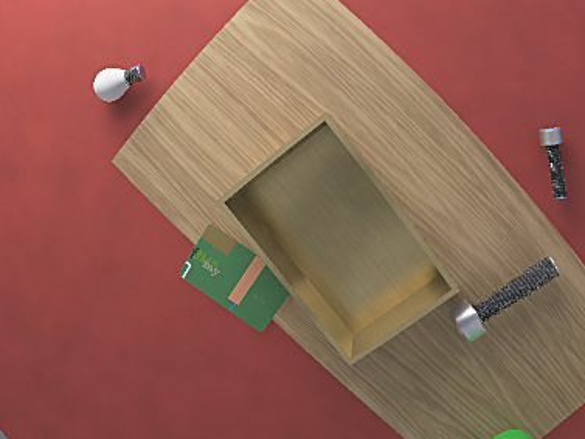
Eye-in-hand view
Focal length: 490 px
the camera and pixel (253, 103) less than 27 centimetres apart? no
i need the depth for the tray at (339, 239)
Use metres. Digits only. 0.379
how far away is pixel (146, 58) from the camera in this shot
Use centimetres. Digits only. 38.1
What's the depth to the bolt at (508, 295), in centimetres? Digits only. 34.8
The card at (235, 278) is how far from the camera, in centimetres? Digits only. 39.9
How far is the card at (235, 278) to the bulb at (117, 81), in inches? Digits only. 7.3
